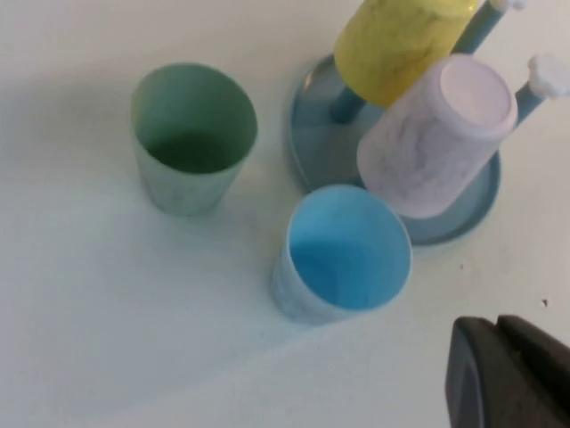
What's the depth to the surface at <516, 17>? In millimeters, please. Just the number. 629
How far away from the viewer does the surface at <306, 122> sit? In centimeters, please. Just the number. 48.2
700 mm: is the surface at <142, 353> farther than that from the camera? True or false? False.
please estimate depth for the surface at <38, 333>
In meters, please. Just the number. 0.352
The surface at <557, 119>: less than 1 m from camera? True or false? True.
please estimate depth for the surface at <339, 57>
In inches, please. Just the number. 16.3
